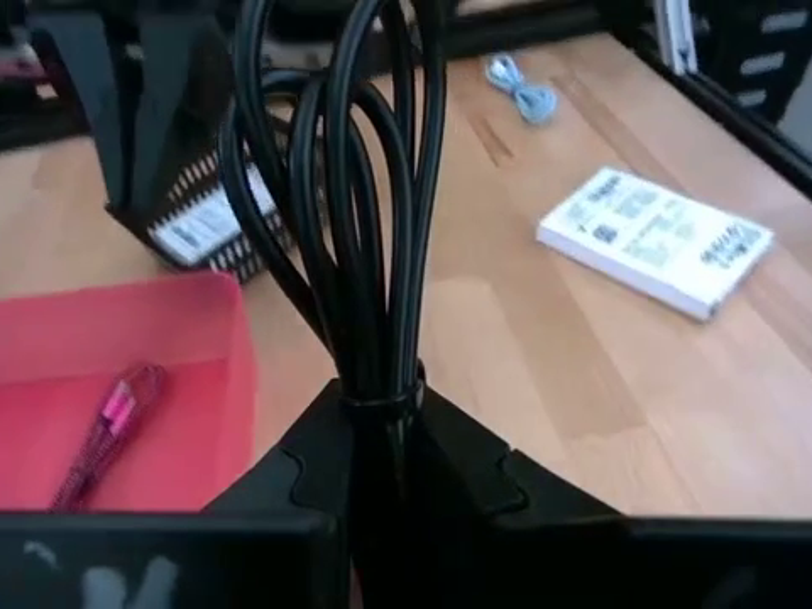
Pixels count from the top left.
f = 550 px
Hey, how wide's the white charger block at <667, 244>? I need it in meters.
Roughly 0.116 metres
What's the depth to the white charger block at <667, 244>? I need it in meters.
Roughly 0.347 metres
